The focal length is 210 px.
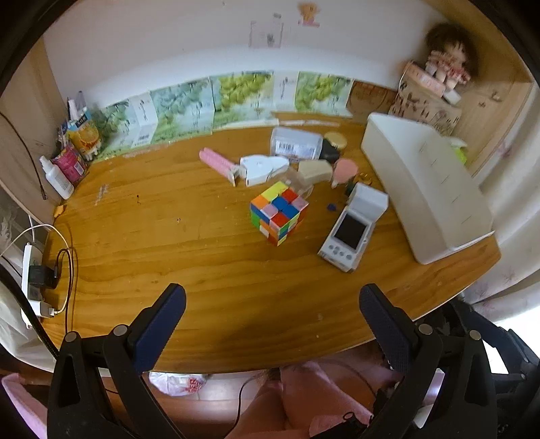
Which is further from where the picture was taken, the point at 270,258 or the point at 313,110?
the point at 313,110

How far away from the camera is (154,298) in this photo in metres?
0.24

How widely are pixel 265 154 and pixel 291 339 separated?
1.040 feet

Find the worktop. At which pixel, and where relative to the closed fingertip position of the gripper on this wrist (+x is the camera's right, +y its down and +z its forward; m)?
[203, 270], offset (-0.091, 0.026, 0.135)

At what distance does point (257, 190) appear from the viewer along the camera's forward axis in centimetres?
33.5

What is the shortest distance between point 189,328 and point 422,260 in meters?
0.36

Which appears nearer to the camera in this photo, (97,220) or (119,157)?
(97,220)

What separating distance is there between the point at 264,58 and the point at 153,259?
461 mm

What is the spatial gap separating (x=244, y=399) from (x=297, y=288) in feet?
2.77

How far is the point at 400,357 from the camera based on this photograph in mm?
58

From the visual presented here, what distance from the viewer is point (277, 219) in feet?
0.82

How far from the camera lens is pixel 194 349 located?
0.702 ft

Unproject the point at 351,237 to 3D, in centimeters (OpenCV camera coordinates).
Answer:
(11.3, 1.7, 27.5)

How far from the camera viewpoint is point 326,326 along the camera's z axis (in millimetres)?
237

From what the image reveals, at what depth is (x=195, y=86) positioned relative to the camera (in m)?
0.38

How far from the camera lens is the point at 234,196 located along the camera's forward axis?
327 millimetres

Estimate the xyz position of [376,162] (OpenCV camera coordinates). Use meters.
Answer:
(0.210, -0.124, 0.358)

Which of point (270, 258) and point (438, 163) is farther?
point (438, 163)
